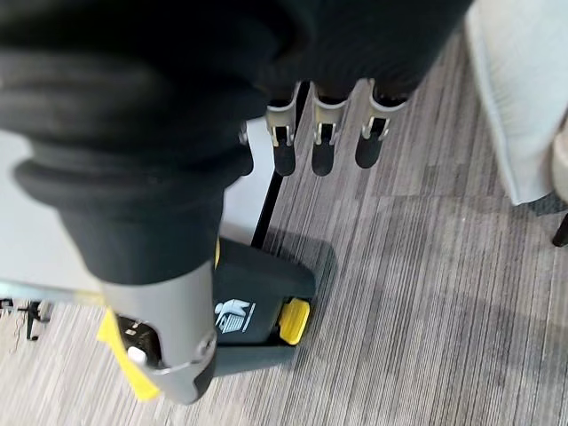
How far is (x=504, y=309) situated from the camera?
509 mm

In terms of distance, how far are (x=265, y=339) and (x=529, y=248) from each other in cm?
56.9

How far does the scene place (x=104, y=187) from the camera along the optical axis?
0.057 m

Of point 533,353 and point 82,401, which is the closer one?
point 533,353

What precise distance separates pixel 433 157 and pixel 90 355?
170.6 cm

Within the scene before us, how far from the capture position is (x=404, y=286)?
62.7 centimetres

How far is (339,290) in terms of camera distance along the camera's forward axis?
0.718m

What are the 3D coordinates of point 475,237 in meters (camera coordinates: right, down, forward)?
(0.415, 0.023, 0.573)

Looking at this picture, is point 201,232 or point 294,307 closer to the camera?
point 201,232

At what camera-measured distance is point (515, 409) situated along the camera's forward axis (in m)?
0.457

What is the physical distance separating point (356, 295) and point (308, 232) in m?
0.234

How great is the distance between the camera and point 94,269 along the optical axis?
105mm

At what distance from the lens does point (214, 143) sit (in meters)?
0.062

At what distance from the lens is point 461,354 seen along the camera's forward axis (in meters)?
0.526

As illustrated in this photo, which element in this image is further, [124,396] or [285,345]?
[124,396]

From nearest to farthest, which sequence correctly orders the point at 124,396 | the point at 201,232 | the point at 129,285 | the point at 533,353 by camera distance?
the point at 201,232 → the point at 129,285 → the point at 533,353 → the point at 124,396

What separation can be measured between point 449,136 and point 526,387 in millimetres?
527

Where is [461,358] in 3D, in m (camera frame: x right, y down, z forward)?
(0.356, 0.250, 0.524)

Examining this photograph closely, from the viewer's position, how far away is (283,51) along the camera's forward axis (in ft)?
0.192

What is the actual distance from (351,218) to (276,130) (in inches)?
24.73

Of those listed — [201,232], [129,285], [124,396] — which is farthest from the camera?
[124,396]

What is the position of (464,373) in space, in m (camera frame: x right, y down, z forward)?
(0.355, 0.273, 0.515)

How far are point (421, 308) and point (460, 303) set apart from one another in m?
0.072
